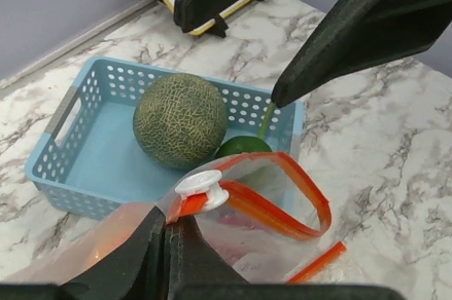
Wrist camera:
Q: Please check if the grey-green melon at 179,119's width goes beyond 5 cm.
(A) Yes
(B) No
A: (A) Yes
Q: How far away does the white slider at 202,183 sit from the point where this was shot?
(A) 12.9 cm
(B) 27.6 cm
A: (A) 12.9 cm
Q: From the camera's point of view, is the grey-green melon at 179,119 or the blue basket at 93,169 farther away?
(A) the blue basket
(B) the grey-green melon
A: (A) the blue basket
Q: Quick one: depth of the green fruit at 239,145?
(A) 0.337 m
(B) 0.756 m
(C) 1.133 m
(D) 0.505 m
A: (D) 0.505 m
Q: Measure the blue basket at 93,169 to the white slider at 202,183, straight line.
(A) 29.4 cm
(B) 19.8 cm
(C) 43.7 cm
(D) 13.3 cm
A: (C) 43.7 cm
